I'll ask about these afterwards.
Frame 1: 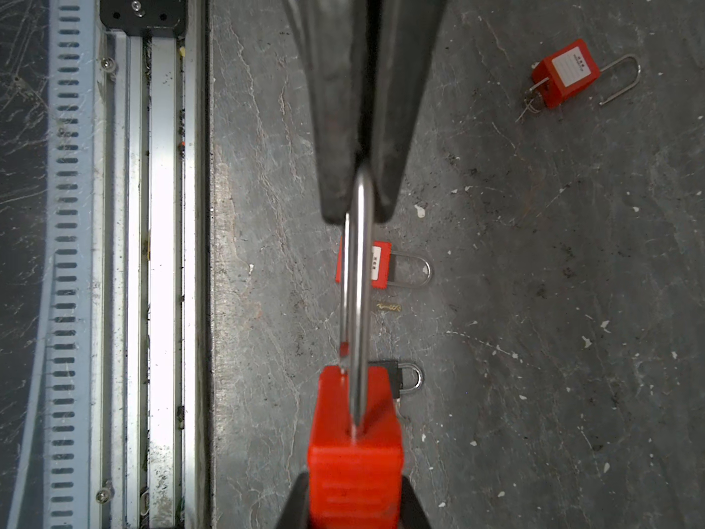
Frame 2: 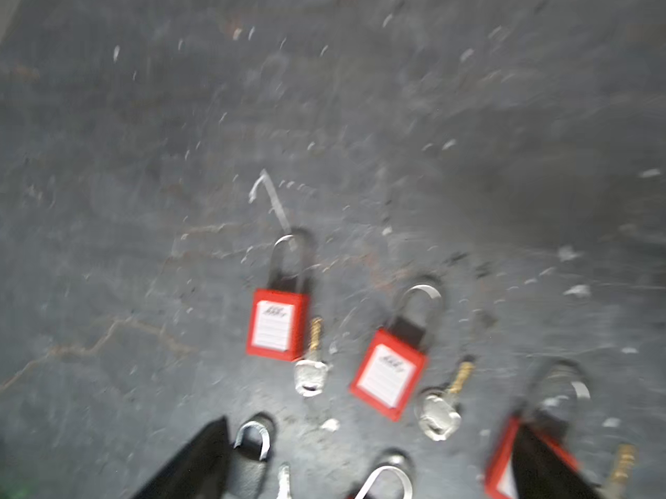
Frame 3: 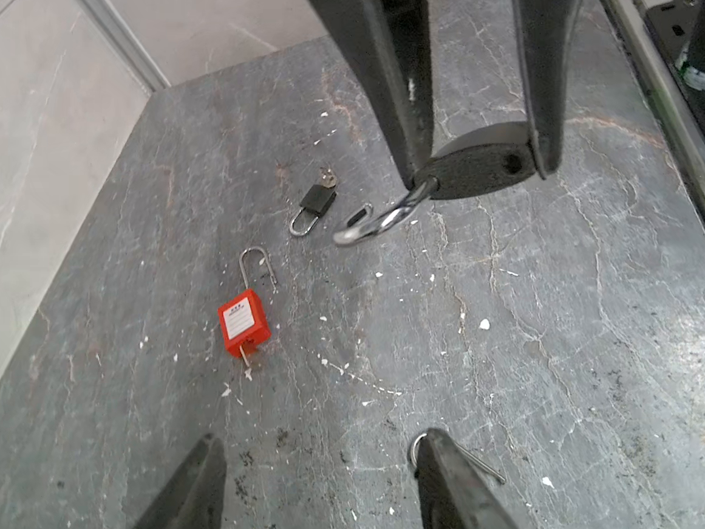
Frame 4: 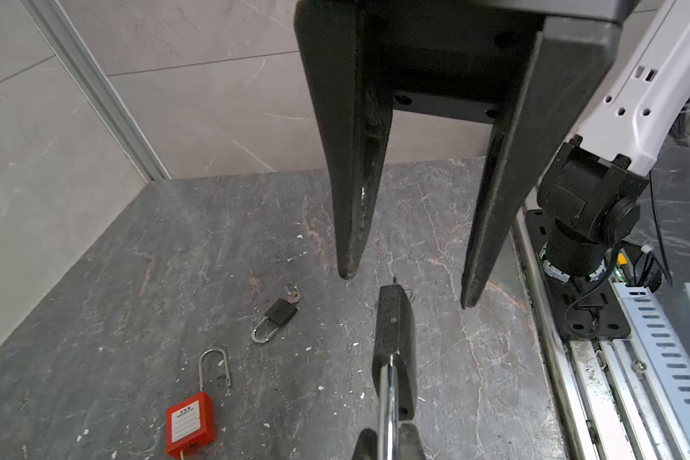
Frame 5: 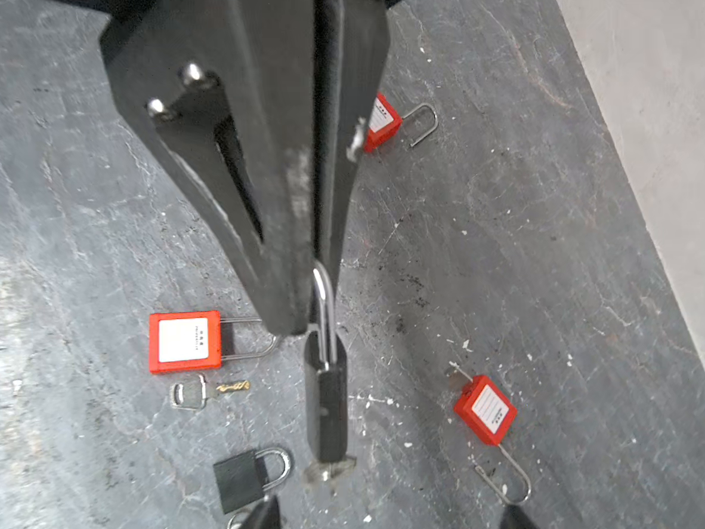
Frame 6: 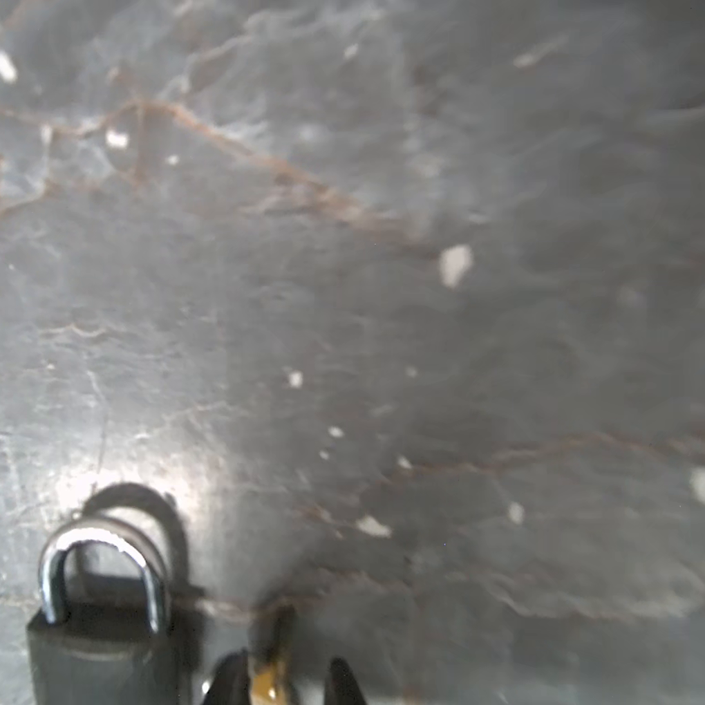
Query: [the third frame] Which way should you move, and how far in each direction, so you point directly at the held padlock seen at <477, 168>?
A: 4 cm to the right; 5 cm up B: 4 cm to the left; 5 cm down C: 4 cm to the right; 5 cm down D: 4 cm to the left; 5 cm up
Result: A: 4 cm to the right; 5 cm up
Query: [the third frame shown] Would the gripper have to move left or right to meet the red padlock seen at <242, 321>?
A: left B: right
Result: A: left
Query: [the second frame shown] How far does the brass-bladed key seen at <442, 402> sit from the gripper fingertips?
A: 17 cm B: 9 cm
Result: A: 17 cm
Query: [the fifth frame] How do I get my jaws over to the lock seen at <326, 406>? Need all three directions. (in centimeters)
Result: 2 cm to the left; 1 cm up; 3 cm forward
